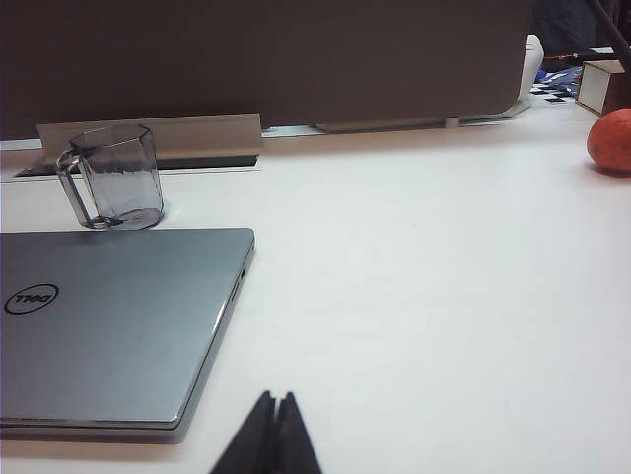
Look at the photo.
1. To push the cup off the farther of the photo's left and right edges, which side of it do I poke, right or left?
left
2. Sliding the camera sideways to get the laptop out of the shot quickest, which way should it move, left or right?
right
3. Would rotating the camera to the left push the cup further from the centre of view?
no
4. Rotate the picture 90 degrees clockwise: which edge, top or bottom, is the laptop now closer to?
top
